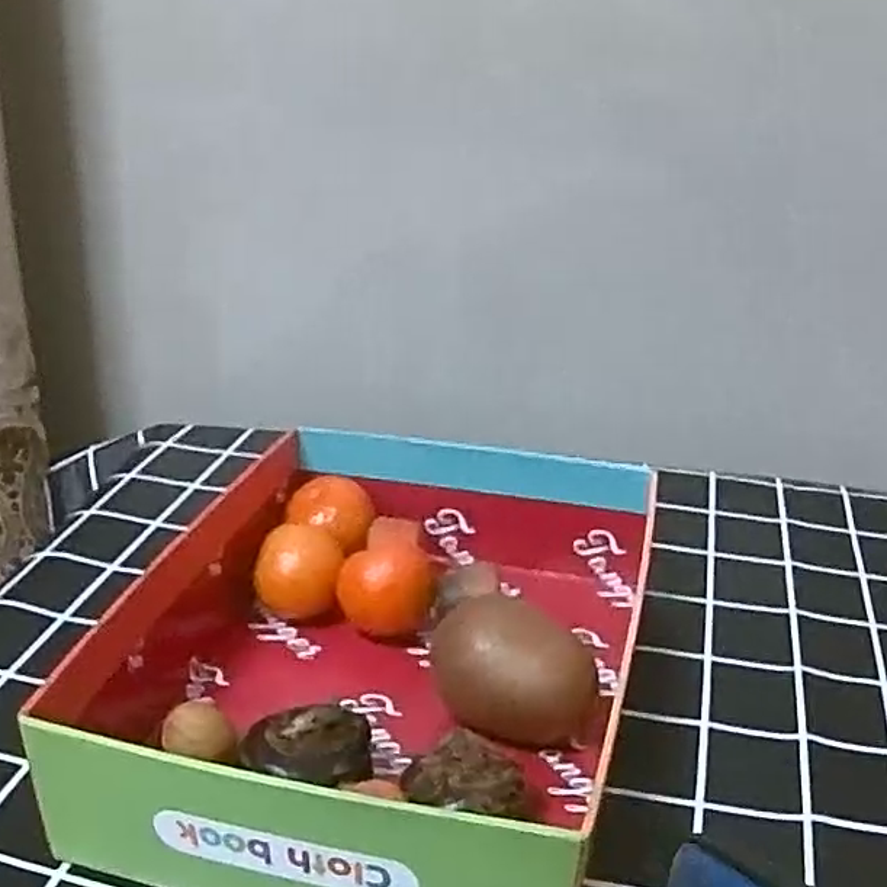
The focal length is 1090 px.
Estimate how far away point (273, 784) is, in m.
0.281
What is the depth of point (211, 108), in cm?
62.0
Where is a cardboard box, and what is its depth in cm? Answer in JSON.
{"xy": [450, 884], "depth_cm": 27.9}
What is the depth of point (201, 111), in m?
0.623
